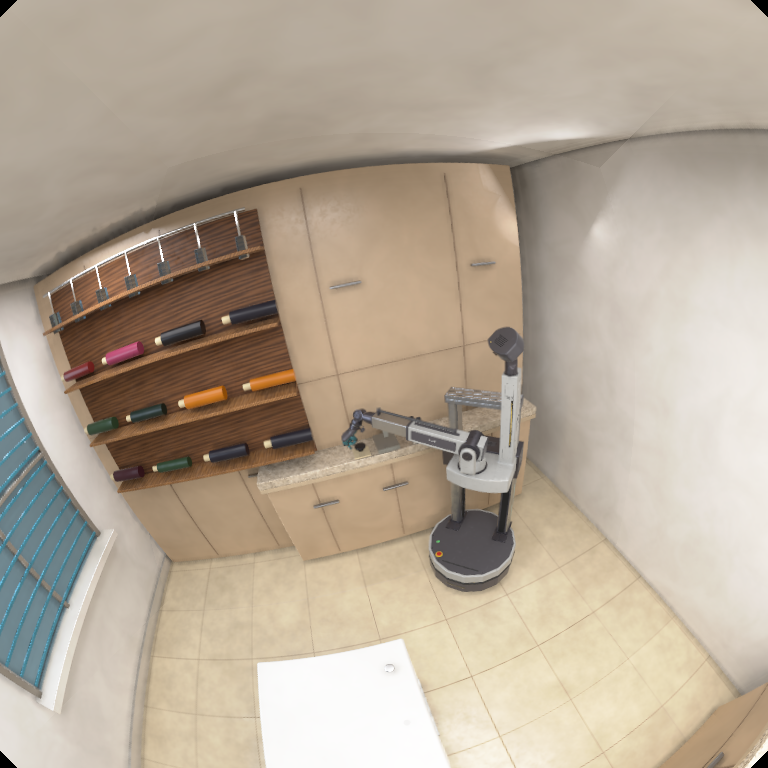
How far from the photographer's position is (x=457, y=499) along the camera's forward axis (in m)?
2.043

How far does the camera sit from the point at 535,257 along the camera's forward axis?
2160 millimetres

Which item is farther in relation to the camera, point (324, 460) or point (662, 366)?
point (324, 460)

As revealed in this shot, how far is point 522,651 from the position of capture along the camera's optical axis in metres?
1.333

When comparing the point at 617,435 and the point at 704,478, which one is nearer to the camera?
the point at 704,478

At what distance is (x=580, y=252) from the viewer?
5.551ft

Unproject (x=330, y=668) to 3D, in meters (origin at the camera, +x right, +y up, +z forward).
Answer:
(-0.199, -1.056, 0.845)

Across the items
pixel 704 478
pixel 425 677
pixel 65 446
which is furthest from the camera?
pixel 65 446

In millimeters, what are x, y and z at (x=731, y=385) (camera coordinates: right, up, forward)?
(1624, -7, 856)

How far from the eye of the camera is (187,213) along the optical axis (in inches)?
53.68

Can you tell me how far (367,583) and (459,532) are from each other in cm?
77.4

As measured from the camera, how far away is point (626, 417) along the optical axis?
1.631 metres

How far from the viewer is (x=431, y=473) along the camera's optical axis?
2.174 metres

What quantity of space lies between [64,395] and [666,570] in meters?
4.329

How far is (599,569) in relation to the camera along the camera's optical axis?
1.675m

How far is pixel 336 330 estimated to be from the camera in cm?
184.1

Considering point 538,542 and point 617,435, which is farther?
point 538,542

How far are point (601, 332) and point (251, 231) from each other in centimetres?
217.4

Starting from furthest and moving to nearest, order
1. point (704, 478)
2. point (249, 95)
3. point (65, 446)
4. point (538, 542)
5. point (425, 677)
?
point (538, 542) → point (65, 446) → point (425, 677) → point (704, 478) → point (249, 95)

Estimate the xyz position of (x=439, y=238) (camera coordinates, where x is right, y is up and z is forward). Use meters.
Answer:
(0.333, 0.873, 1.766)

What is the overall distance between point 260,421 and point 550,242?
233.7cm

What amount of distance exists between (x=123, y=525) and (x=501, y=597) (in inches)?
114.87

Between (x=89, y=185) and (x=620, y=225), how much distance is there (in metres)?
2.529
